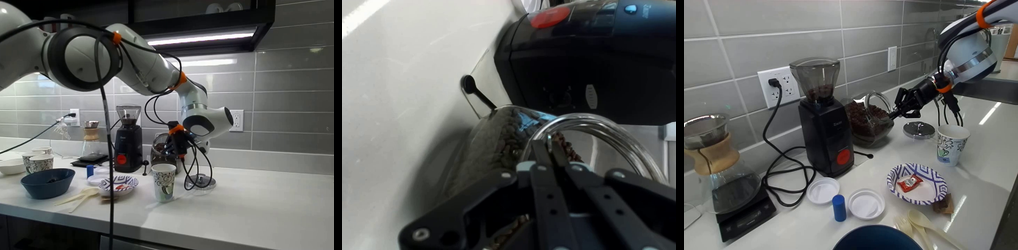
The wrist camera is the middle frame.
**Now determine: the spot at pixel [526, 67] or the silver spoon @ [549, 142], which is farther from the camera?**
spot at pixel [526, 67]

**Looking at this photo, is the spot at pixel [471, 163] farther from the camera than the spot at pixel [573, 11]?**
nope

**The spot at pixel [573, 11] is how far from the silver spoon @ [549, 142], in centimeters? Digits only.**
21.9

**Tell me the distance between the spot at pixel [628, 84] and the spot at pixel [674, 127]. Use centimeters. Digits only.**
17.1

